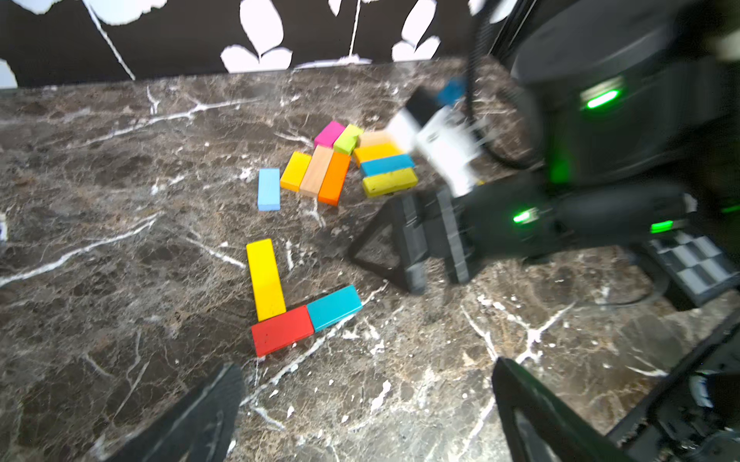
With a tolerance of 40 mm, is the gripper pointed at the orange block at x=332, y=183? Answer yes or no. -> no
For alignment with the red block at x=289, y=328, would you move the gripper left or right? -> left
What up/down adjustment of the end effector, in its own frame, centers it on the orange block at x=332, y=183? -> down 38 mm
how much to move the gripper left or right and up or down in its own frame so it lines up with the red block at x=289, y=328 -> left 80 mm, down 131 mm
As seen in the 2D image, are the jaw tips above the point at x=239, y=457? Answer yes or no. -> yes
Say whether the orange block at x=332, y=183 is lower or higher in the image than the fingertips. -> higher
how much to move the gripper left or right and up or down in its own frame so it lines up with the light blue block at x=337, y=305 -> left 30 mm, down 126 mm
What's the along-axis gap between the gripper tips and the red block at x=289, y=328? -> approx. 139 mm
